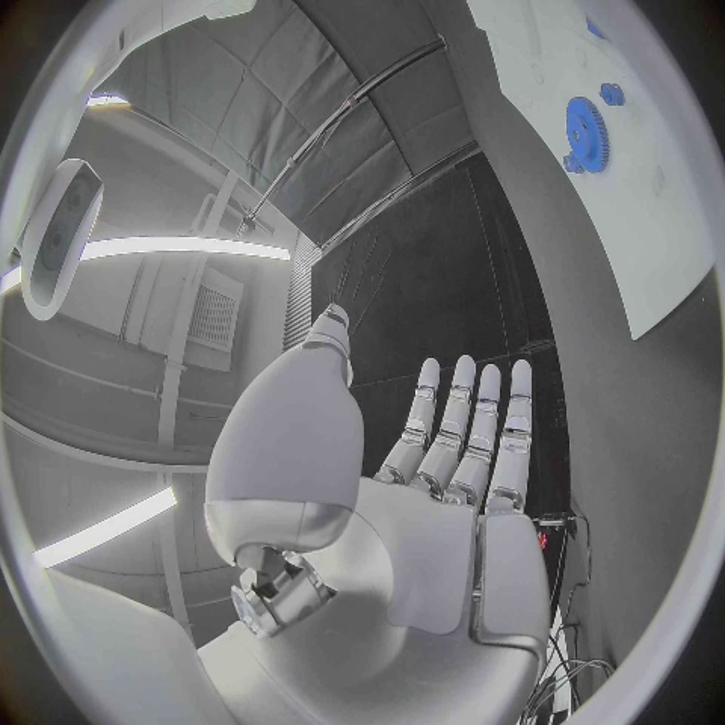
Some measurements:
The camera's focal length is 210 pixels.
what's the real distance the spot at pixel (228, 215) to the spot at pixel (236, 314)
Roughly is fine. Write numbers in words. Forty inches
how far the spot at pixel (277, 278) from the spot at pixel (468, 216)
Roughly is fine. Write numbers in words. Seventy-seven inches
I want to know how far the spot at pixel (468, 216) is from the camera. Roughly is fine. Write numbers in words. Twenty-eight inches
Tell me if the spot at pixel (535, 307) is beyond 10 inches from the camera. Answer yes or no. Yes
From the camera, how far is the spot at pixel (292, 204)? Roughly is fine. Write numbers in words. Forty-seven inches
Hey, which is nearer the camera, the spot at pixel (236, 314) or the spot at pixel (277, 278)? The spot at pixel (236, 314)
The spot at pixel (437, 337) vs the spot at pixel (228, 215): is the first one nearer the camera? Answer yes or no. Yes
